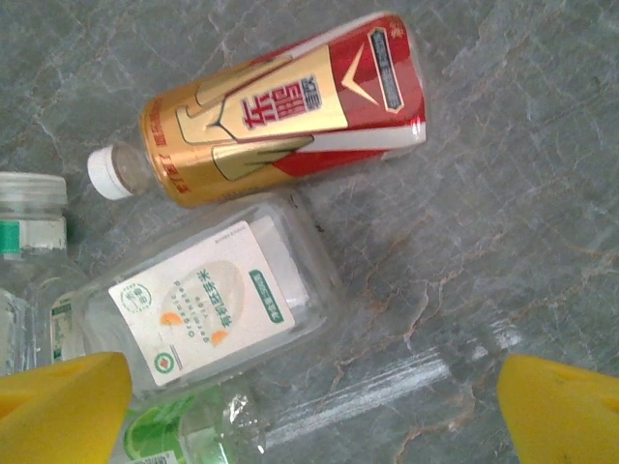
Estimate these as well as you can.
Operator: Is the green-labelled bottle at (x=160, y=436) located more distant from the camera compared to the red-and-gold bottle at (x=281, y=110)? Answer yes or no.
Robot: yes
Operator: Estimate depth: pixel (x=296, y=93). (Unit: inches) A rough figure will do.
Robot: 7 in, roughly.
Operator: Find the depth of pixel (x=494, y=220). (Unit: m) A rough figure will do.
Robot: The camera is 0.23 m from pixel (x=494, y=220).
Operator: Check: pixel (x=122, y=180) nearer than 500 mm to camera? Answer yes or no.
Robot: yes
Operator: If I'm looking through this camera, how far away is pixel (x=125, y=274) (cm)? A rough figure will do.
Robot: About 20 cm from the camera.
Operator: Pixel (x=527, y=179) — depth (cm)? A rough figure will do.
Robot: Pixel (x=527, y=179) sits about 23 cm away.
